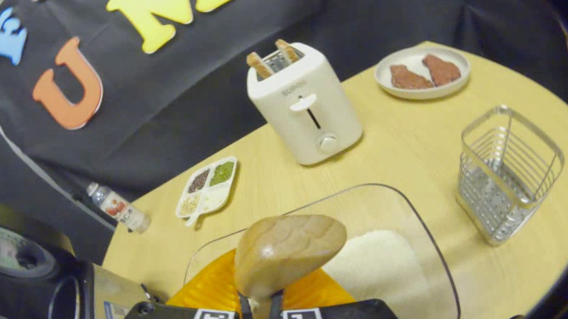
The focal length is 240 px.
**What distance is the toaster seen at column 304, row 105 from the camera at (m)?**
0.285 m.

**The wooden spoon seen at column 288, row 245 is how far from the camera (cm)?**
7.5 cm.

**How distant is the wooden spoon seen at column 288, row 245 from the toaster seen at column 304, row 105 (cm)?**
23.8 cm.

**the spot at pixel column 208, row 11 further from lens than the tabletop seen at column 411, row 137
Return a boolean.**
True

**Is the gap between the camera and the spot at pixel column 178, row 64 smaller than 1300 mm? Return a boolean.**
True

